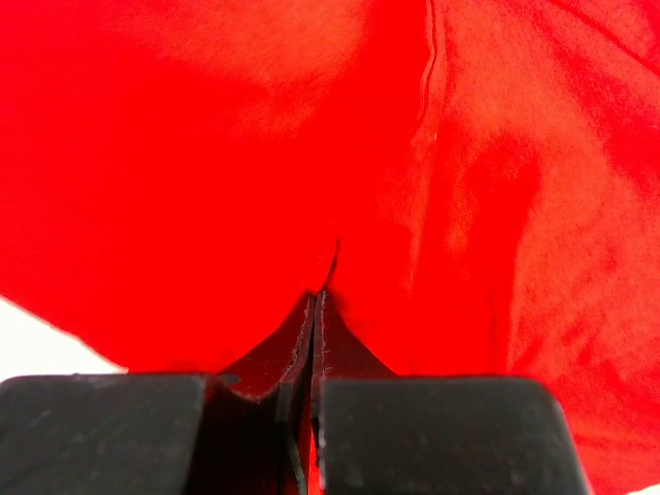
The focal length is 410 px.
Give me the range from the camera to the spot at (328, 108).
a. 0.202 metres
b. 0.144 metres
b
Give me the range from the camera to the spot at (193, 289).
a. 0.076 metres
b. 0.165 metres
b
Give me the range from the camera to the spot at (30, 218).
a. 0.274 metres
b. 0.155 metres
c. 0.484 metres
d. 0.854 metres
b
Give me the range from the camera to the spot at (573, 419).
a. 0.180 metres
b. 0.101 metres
a
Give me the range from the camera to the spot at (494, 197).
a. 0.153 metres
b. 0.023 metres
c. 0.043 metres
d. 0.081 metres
a
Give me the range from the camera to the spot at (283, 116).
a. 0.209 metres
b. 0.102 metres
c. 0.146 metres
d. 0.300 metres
c
